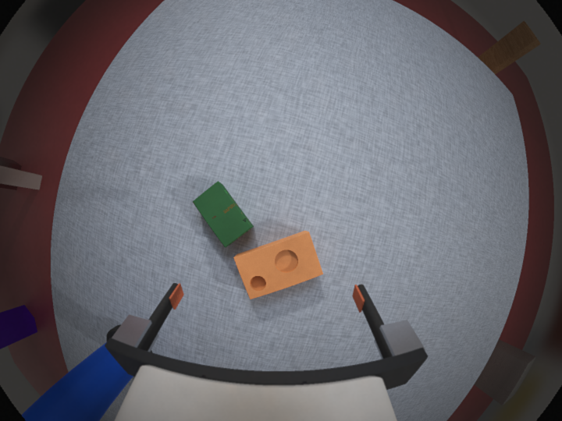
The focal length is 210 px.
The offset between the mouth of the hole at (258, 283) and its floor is 9 millimetres.
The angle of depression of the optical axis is 86°.
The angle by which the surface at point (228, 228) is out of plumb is 90°.
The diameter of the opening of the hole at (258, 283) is 18 millimetres.
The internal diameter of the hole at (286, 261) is 25 millimetres.
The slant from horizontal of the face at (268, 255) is 0°.
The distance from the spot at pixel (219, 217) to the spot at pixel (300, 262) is 101 millimetres.
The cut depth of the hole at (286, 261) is 4 millimetres.
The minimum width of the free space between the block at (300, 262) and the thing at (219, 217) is 14 millimetres.
